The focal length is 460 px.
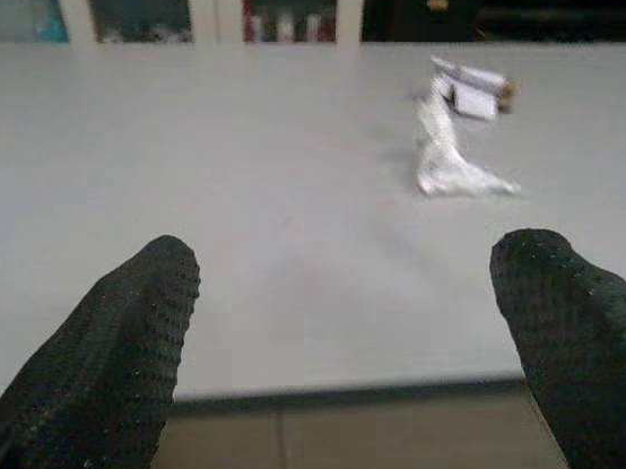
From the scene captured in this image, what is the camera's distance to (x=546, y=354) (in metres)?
0.082

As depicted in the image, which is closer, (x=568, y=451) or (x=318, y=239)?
(x=568, y=451)

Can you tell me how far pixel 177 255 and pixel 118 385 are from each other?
1.29 inches

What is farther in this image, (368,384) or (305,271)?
(305,271)

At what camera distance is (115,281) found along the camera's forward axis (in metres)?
0.077

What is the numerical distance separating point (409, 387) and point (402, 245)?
0.103 metres

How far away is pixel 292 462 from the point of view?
2.875 ft

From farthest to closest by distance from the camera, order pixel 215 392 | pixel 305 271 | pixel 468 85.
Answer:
1. pixel 468 85
2. pixel 305 271
3. pixel 215 392

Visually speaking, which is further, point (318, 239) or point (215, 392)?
point (318, 239)

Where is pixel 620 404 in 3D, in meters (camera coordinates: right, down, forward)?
(0.042, 0.023, 0.064)

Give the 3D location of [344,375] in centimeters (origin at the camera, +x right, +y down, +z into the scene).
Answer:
(1.4, 6.3, 20.6)

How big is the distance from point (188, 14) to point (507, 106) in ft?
2.733

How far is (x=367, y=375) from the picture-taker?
0.206 metres

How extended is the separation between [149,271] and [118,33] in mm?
1167

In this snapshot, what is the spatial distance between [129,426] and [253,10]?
116.1 cm

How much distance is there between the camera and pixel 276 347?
0.218m

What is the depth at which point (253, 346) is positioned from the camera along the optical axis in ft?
0.715

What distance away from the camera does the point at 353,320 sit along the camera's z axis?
0.233 metres

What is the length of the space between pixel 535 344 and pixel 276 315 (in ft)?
0.527

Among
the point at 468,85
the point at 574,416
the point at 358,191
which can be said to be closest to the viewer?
the point at 574,416

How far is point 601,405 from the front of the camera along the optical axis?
6.7cm

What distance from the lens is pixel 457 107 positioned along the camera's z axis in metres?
0.472

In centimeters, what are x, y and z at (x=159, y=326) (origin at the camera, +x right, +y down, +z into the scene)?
(-2.6, 1.6, 7.9)
